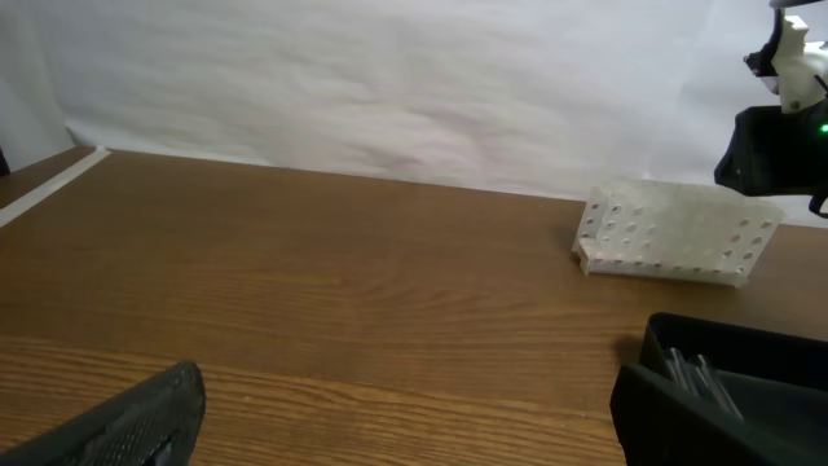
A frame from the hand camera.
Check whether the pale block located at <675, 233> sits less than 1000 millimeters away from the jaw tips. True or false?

True.

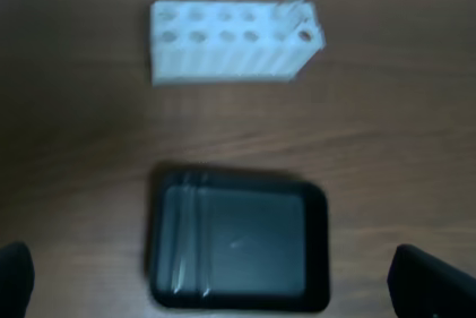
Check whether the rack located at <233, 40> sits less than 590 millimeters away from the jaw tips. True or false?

True.

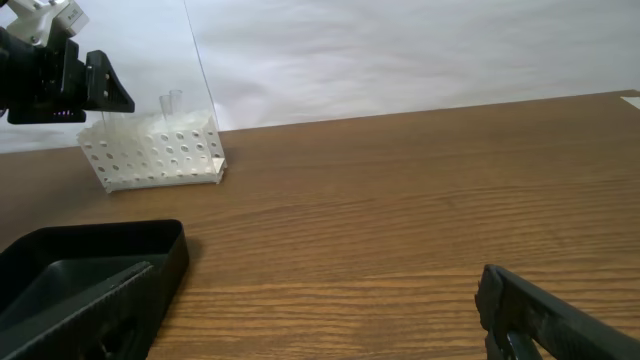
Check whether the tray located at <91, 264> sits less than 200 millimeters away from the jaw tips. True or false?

False.

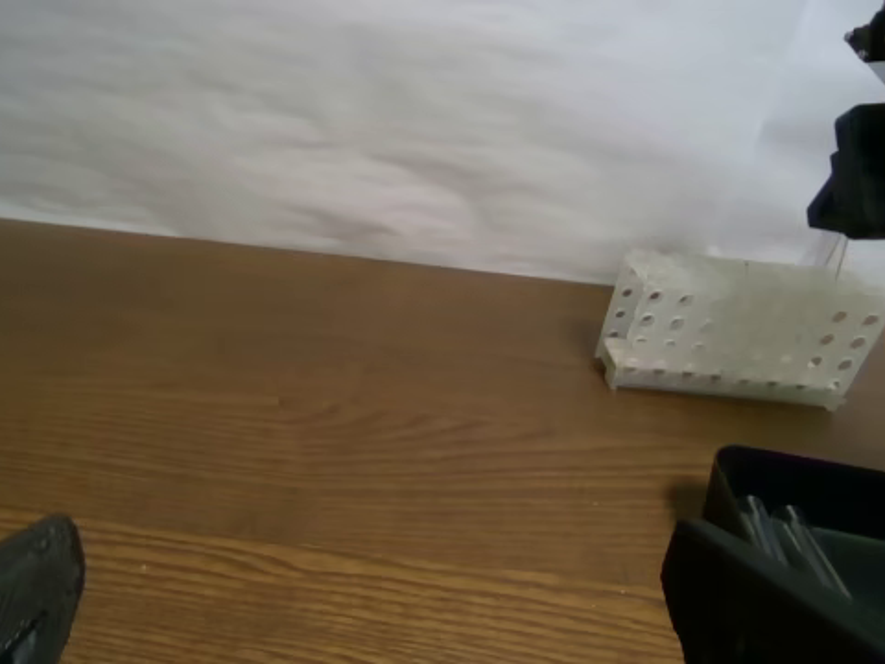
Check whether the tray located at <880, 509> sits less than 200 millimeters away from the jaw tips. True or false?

False.

